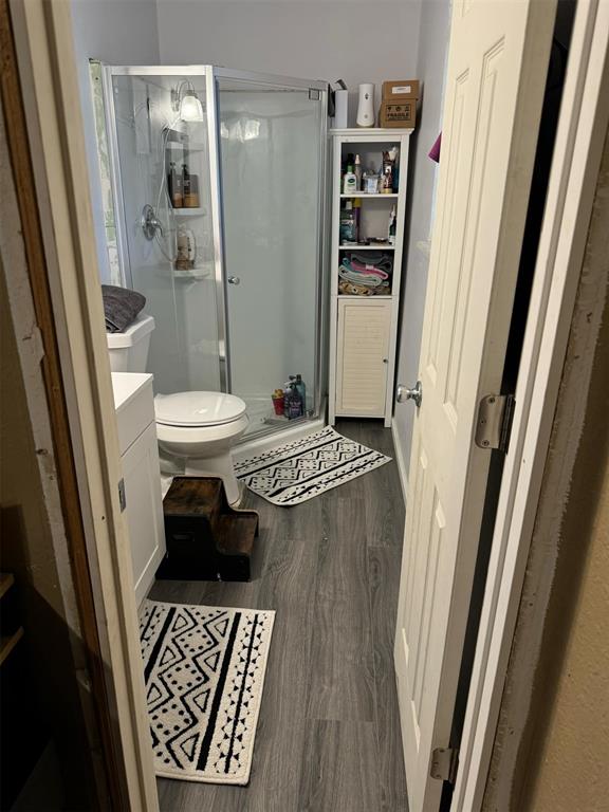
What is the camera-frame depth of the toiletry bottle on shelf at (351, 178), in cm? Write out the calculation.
Edges: (350, 165), (350, 194)
Real size across the view ≈ 16.5 cm
Apparent size = 194 − 165 = 29 px
Focal length ≈ 580 px
Distance from the camera = focal length × real size / apparent size = 580 × 16.5 / 29 = 330.0 cm
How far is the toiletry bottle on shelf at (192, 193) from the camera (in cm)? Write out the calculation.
Edges: (190, 173), (192, 208)
Real size across the view ≈ 17.6 cm
Apparent size = √((192 − 190)² + (208 − 173)²) = 35 px
Distance from the camera = focal length × real size / apparent size = 580 × 17.6 / 35 = 291.7 cm
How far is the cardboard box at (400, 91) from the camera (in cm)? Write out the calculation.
Edges: (381, 91), (419, 89)
Real size across the view ≈ 19.9 cm
Apparent size = √((419 − 381)² + (91 − 89)²) = 38 px
Distance from the camera = focal length × real size / apparent size = 580 × 19.9 / 38 = 303.7 cm
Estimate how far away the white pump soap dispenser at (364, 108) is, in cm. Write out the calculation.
Edges: (365, 83), (365, 128)
Real size across the view ≈ 24.5 cm
Apparent size = 128 − 83 = 45 px
Distance from the camera = focal length × real size / apparent size = 580 × 24.5 / 45 = 315.8 cm
